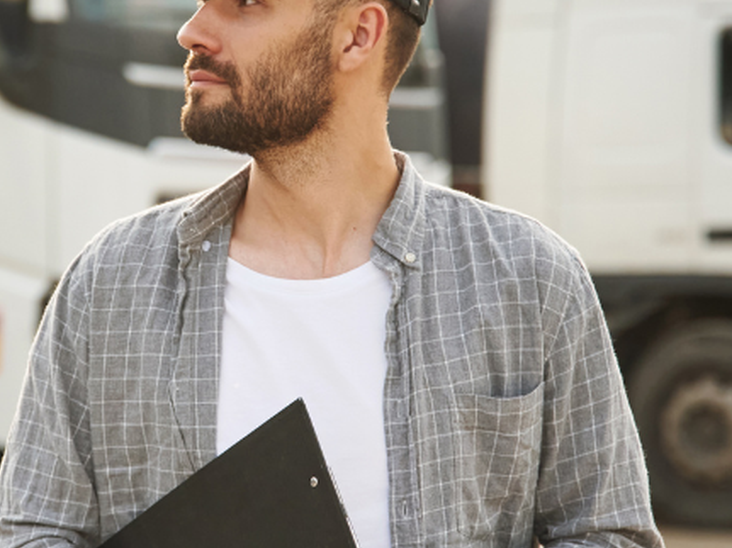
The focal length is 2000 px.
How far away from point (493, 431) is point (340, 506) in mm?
246

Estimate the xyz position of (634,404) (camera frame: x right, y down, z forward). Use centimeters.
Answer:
(136, 67, 1040)

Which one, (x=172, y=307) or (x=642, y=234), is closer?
(x=172, y=307)

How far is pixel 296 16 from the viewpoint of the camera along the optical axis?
2.36 meters

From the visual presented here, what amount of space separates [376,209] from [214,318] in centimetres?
26

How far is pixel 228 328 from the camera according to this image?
236cm

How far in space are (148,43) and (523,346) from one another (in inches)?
197

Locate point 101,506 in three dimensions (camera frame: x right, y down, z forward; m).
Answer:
(-0.31, 0.28, 2.37)

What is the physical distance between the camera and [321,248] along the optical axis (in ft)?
7.99

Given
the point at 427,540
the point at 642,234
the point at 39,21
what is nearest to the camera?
the point at 427,540

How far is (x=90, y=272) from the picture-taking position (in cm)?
241

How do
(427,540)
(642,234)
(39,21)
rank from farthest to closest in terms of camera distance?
(642,234) → (39,21) → (427,540)

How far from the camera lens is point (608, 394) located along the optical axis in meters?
2.38

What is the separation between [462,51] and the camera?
12.6m

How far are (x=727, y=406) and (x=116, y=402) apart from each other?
323 inches

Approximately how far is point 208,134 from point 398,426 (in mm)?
412

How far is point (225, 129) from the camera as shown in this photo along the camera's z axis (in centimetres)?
236

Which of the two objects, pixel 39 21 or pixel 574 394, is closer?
pixel 574 394

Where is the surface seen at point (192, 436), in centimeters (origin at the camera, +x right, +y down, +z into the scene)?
(-20, 19, 230)

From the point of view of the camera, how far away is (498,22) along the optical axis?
1064 centimetres

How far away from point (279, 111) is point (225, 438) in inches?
15.6

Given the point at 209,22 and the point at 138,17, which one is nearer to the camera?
the point at 209,22

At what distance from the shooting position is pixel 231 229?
2444 millimetres
